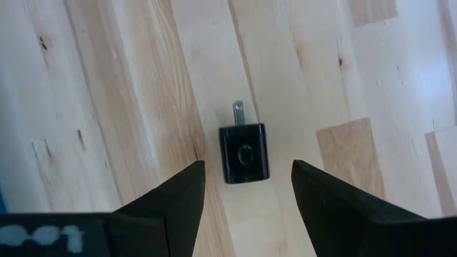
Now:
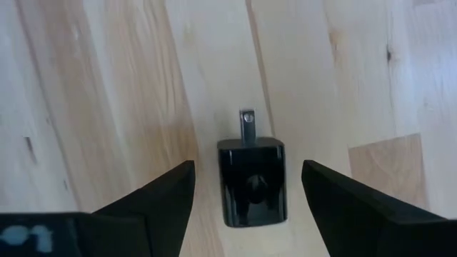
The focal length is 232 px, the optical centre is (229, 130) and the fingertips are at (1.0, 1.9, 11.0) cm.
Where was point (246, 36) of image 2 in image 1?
[236, 52]
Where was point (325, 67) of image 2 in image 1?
[295, 72]
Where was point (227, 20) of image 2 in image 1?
[222, 41]
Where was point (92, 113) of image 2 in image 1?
[126, 111]
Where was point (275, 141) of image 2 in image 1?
[259, 123]
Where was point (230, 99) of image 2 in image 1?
[226, 97]
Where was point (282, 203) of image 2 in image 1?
[264, 166]
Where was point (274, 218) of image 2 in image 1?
[260, 176]
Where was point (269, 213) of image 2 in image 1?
[256, 173]
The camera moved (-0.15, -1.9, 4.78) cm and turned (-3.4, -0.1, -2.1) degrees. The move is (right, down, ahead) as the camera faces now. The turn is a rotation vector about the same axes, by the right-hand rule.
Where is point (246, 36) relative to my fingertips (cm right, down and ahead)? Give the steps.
Same point in image 1: (236, 52)
Lens distortion: small
Without the rotation = (236, 52) rotated by (3.4, 0.1, 2.1) degrees = (240, 37)
Shift in x = 240 - 246 = -6 px, too small to triangulate
Estimated depth ≈ 13.2 cm
Right of the camera = (x - centre x) · depth / focal length = (246 - 229) · 13.2 / 232 = 1.0 cm
Down from the camera = (y - centre y) · depth / focal length = (36 - 130) · 13.2 / 232 = -5.3 cm
From the fingertips = (right, down, depth) - fingertips = (1.0, -5.3, 13.2) - (1.0, 1.9, 11.0) = (0.0, -7.2, 2.2) cm
If I closed now, would that point be between the fingertips? no
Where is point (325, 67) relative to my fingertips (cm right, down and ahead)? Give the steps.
Same point in image 1: (295, 72)
Lens distortion: small
Without the rotation = (295, 72) rotated by (3.4, 0.1, 2.1) degrees = (299, 60)
Shift in x = 299 - 325 = -26 px
Pixels from centre = 299 - 229 = 70 px
Depth = (focal length · move right - pixels from centre · move ahead) / shift = (232 · (-0.15) - 70 · 4.78) / (-26) = (-34.8 - 334.6) / (-26) = -369.4 / (-26) = 14.2 cm
Right of the camera = (x - centre x) · depth / focal length = (325 - 229) · 14.2 / 232 = 5.9 cm
Down from the camera = (y - centre y) · depth / focal length = (67 - 130) · 14.2 / 232 = -3.9 cm
From the fingertips = (right, down, depth) - fingertips = (5.9, -3.9, 14.2) - (1.0, 1.9, 11.0) = (4.9, -5.8, 3.2) cm
If I closed now, would that point be between the fingertips? no
